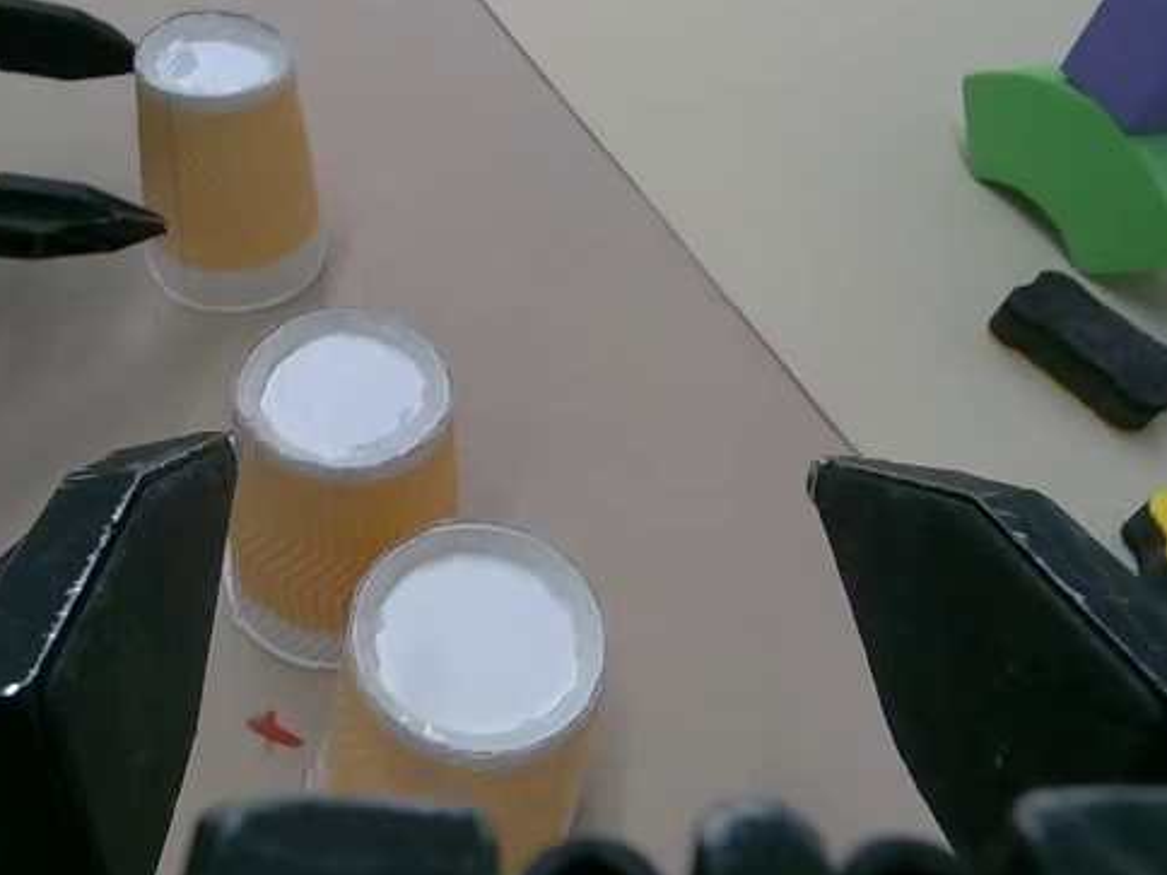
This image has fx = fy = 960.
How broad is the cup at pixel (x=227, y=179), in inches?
2.2
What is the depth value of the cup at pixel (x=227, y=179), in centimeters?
31.5
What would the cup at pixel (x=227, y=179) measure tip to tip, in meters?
0.101
